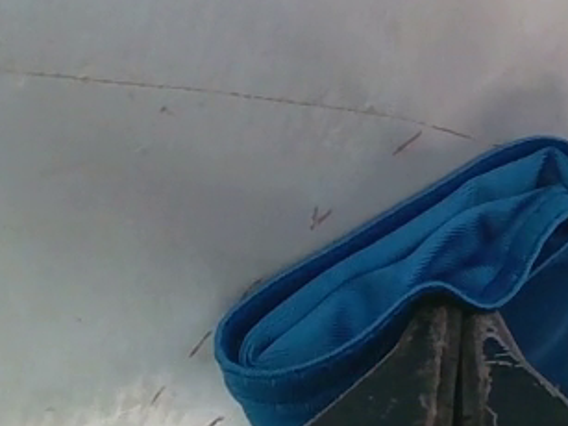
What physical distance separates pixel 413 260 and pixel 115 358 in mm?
48

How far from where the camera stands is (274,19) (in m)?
0.11

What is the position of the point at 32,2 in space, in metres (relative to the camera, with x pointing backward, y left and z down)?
(-0.095, 0.026, -0.023)

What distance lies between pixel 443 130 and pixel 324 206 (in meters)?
0.03

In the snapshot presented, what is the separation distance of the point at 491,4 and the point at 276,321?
2.47 inches

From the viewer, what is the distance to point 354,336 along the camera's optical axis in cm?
12.7

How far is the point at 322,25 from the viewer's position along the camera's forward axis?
0.376 feet

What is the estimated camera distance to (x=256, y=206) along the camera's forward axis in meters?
0.12

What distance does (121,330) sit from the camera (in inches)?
4.77

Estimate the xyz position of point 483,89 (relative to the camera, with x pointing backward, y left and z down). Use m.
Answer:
(-0.137, -0.035, -0.022)

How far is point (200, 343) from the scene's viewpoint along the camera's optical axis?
0.426ft

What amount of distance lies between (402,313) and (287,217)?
0.078ft

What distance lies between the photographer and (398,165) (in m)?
0.13

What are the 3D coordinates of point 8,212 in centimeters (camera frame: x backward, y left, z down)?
(-10.5, 3.2, 0.0)

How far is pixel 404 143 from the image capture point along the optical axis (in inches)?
5.22

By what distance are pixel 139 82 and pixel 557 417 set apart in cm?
6.5

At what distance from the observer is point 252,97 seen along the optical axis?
0.11 m
